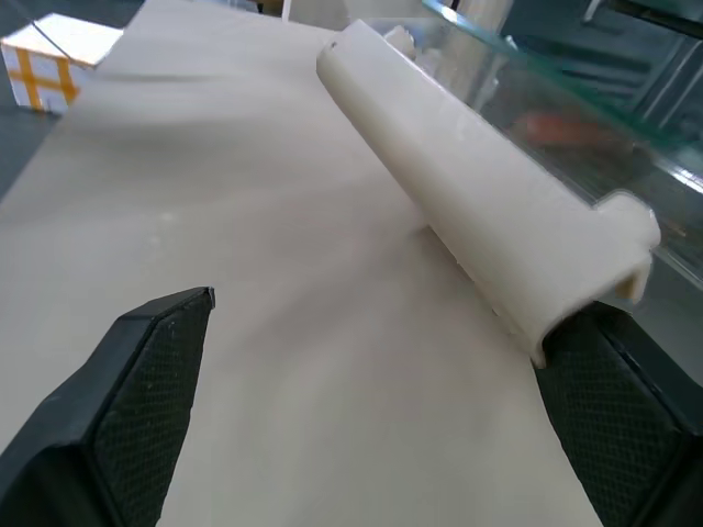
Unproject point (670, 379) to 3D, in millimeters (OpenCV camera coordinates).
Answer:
(47, 17, 62)

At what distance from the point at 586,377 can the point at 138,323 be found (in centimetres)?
7.6

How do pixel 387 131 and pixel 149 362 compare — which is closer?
pixel 149 362

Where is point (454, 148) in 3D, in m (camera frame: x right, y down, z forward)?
(0.025, -0.027, 0.102)

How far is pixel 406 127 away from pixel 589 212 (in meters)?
0.051

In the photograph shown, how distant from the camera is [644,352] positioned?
0.066 m

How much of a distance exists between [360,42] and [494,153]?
0.242 feet

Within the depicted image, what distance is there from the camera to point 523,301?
0.265 ft

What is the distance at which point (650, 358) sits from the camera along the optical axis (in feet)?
0.214

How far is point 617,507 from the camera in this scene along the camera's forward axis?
0.065 m

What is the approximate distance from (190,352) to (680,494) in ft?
0.269

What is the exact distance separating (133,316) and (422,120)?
0.082 meters

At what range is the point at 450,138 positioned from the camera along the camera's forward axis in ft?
0.340

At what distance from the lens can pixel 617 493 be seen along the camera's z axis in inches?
2.55

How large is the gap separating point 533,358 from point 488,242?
24 mm

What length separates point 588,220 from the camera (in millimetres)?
80

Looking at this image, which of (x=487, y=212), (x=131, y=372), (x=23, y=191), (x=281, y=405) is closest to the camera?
(x=131, y=372)

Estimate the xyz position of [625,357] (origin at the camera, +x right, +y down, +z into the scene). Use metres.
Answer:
(0.043, 0.014, 0.066)

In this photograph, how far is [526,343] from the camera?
0.272 ft

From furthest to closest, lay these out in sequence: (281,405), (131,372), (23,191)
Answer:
(23,191) > (281,405) > (131,372)

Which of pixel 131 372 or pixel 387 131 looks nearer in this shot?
pixel 131 372

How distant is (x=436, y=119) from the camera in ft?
0.359
